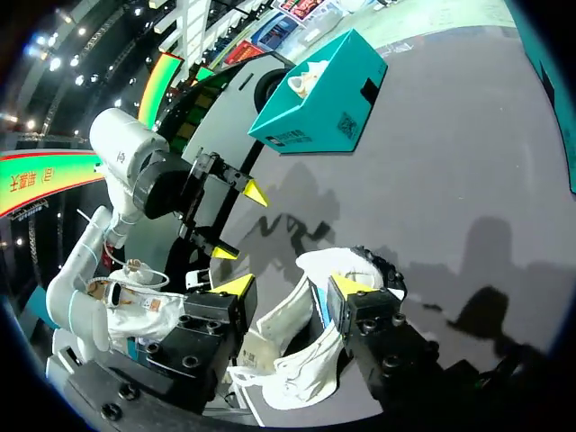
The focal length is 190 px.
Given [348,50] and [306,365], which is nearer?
[306,365]

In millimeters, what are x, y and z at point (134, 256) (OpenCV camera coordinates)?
(-2191, 676, 1914)

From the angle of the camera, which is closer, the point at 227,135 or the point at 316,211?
the point at 316,211

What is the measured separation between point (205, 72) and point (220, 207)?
5.90 metres

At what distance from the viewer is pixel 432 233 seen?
178 mm

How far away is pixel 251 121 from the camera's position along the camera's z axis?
94.74 inches

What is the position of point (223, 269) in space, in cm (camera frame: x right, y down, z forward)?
(-27.3, 24.7, 69.8)

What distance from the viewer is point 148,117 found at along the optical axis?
4.48 meters

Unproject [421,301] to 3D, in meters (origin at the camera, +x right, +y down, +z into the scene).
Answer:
(0.143, 0.105, 0.156)

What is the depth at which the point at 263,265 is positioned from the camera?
459 mm

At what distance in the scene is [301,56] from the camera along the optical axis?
438.5 cm

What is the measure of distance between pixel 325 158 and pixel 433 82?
300mm

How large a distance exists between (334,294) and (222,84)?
2787 mm

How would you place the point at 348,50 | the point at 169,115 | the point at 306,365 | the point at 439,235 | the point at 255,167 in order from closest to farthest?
the point at 306,365 < the point at 439,235 < the point at 348,50 < the point at 255,167 < the point at 169,115

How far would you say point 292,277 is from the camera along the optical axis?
0.35 metres

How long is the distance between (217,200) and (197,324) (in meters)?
2.53

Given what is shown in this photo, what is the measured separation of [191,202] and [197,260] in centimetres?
252.0

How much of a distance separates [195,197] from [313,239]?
21.7cm

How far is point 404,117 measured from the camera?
10.55 inches

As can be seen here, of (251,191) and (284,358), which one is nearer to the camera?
(284,358)

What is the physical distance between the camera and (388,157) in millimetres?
274

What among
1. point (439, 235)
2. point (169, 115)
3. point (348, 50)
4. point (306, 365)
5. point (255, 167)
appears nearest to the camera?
point (306, 365)

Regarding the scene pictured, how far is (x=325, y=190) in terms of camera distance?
377 millimetres
